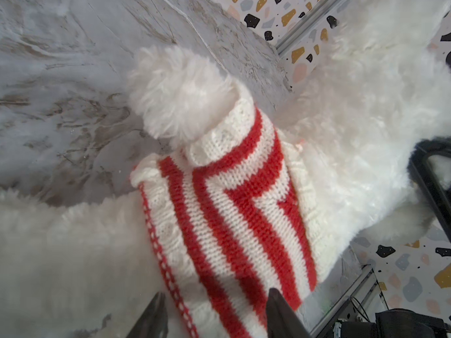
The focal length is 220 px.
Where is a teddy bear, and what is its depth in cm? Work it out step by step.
Position in the image: (243, 213)
Endpoints: (136, 68), (307, 295)
Size in the image = sqrt((307 - 136)^2 + (295 - 68)^2) = 284 px
Real size: about 13.1 cm
Distance = focal length * real size / size in the image = 220 * 13.1 / 284 = 10.1 cm
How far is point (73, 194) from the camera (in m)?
0.21
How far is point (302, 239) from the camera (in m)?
0.10
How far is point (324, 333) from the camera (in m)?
0.38
